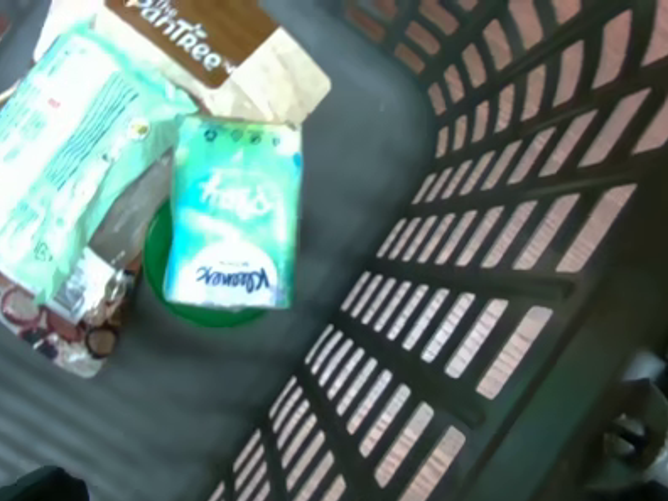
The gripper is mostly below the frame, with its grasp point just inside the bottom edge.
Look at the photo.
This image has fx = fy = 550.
1. You're looking through the wrist camera. How would you move to aim straight at the basket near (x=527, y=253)?
A. 6cm left; 1cm up
B. 6cm right; 1cm up
B. 6cm right; 1cm up
2. How far to go forward till I'm level with the basket?
A. 2cm
B. 8cm
C. 4cm
D. 16cm
B. 8cm
